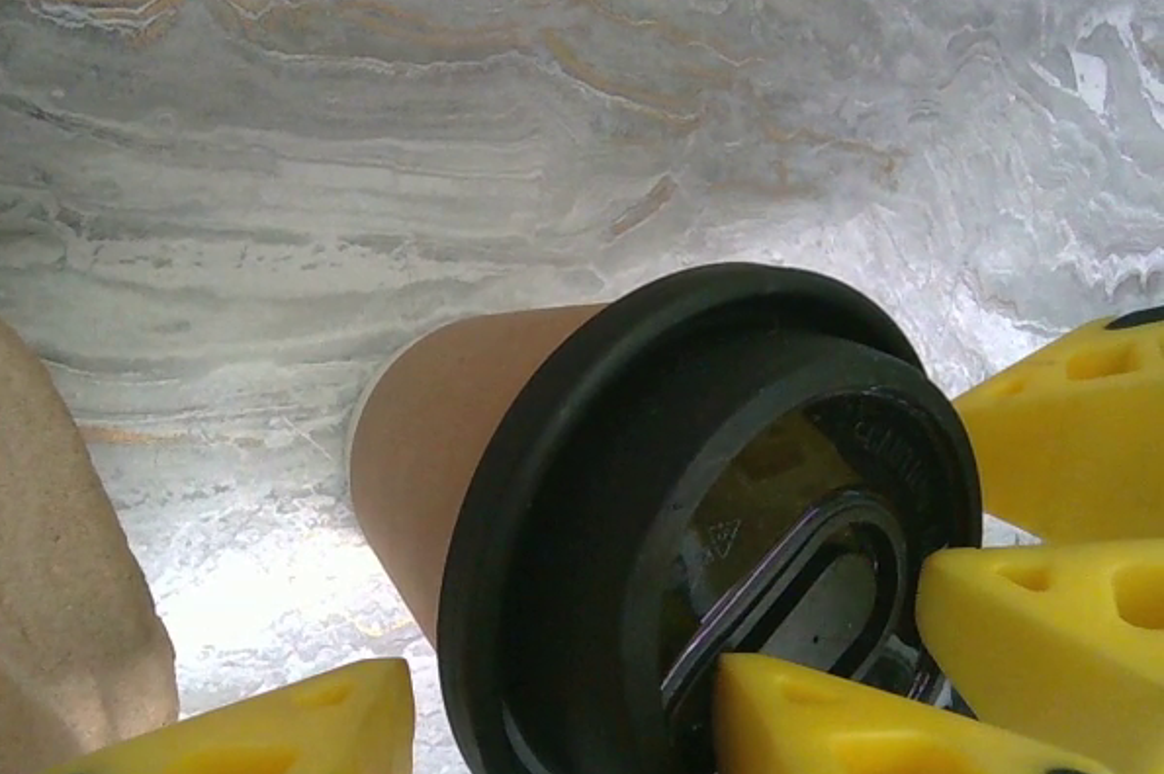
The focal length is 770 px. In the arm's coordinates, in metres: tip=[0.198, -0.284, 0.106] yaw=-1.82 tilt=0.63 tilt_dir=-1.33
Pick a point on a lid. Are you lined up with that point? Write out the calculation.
Lid: pixel (695, 565)
Where the gripper would land if lowered straight down: (558, 698)
Gap right in the image ≈ 0.013 m
Gap up in the image ≈ 0.018 m
Image right, in the arm's axes = (cos(yaw), sin(yaw)) = (cos(-1.82), sin(-1.82)) = (-0.247, -0.969)
Image up, in the arm's axes = (-sin(yaw), cos(yaw)) = (0.969, -0.247)
Move = gap right × image right + gap up × image up = 0.013 × (-0.247, -0.969) + 0.018 × (0.969, -0.247) = (0.014, -0.017) m
Goal = tip + move = (0.198, -0.284) + (0.014, -0.017) = (0.212, -0.301) m
Length of the move = √(0.014² + (-0.017)²) = 0.022 m
Lined up (within 0.02 m)? 0.022 ≥ 0.02, so no
